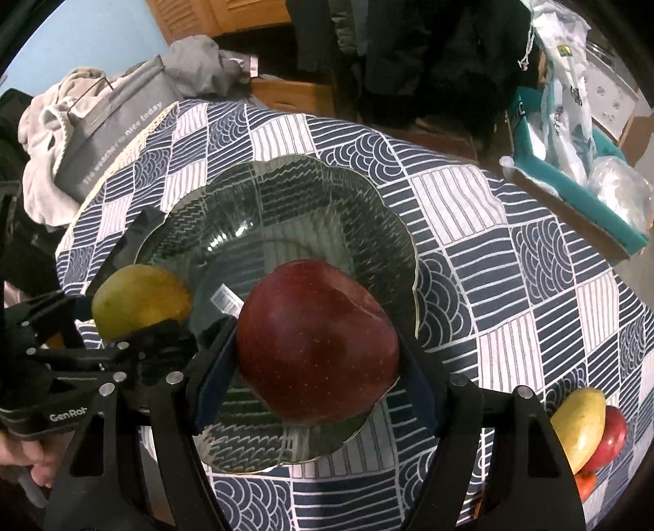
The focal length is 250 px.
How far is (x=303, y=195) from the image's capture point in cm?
24.1

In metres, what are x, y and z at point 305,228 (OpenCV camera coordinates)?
(-0.010, -0.033, 0.230)

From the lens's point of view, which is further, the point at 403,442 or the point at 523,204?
the point at 523,204

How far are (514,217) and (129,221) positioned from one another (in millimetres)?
469

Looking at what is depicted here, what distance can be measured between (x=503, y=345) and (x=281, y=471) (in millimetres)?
187

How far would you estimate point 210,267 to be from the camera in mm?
233

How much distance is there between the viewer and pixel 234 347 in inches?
3.89

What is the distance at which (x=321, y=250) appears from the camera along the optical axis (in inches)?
8.58

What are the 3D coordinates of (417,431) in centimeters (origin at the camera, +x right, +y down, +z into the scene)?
(6.6, 10.9, 12.8)

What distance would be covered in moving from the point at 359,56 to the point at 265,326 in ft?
1.698

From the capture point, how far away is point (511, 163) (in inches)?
11.02

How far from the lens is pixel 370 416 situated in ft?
0.451

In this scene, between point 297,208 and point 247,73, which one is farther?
point 247,73

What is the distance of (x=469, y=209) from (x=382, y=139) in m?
0.115

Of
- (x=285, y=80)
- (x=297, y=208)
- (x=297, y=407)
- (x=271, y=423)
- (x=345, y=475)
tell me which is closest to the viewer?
(x=297, y=407)

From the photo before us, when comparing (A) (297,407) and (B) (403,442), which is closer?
(A) (297,407)

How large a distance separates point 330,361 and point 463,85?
0.546 metres

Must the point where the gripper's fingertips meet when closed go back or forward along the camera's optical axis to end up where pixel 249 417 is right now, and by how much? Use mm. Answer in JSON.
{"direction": "forward", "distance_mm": 35}

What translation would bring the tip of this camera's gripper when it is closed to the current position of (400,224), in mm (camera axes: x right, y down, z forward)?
(50, -61, 19)

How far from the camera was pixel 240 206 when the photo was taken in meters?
0.254

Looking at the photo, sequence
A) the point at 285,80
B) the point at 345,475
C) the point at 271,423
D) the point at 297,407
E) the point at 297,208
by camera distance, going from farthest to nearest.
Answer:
the point at 285,80 > the point at 297,208 > the point at 271,423 > the point at 345,475 > the point at 297,407

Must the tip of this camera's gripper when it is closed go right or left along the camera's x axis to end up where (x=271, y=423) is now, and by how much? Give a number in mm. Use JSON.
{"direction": "left", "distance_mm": 35}

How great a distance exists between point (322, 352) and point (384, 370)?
0.084ft

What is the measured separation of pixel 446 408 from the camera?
0.061 m

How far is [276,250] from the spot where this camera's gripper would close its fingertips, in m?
0.116

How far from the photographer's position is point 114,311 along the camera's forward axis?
12.0cm

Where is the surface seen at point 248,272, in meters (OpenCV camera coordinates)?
(-0.061, 0.007, 0.224)
